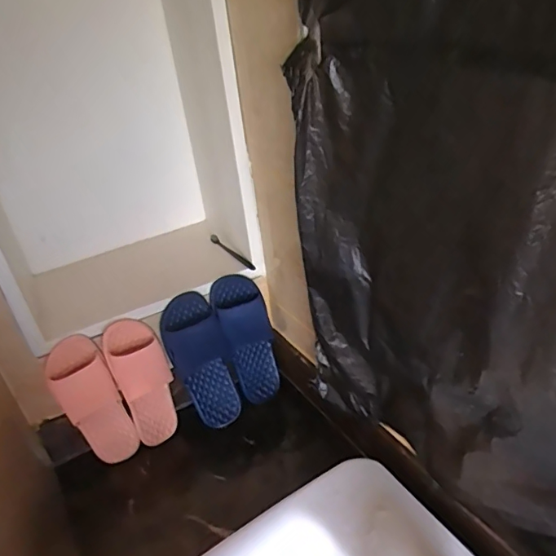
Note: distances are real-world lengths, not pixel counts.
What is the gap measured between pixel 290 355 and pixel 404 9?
715 mm

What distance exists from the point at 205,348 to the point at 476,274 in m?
0.603

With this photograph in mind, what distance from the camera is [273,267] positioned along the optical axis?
100.6cm

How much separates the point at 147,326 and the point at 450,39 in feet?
2.367

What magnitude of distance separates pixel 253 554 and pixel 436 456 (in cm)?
29.0

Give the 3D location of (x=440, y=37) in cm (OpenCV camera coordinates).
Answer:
(13.6, -20.0, 41.1)

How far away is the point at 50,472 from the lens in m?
0.941

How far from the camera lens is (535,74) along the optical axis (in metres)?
0.341

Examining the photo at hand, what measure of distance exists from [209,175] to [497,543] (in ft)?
2.767

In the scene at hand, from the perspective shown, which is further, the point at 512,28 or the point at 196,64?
the point at 196,64

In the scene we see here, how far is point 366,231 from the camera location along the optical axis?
1.974 feet

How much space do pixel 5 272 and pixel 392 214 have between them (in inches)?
24.30

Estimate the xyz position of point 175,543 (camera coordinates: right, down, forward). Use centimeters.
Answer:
(-16.7, 43.4, 80.5)

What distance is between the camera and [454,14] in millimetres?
391

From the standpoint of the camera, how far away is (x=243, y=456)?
0.917 meters

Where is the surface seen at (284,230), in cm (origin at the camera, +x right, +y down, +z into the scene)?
(1.2, -9.4, 97.5)

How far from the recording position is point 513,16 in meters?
0.346

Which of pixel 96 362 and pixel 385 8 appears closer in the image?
pixel 385 8

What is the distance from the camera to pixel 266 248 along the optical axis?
987 mm

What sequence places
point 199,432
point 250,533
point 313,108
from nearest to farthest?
point 313,108 → point 250,533 → point 199,432

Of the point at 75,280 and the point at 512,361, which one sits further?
the point at 75,280

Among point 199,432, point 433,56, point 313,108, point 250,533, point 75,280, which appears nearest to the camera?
point 433,56

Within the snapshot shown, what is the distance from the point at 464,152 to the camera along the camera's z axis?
1.426 ft
